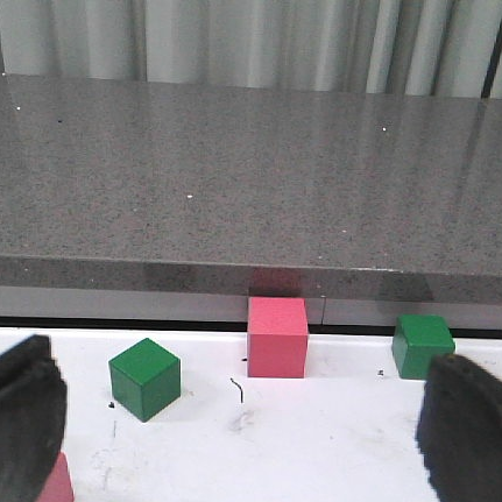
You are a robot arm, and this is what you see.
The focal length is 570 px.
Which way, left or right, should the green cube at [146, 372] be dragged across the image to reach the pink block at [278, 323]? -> Right
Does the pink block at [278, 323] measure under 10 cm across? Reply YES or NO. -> YES
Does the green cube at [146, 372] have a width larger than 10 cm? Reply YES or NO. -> NO
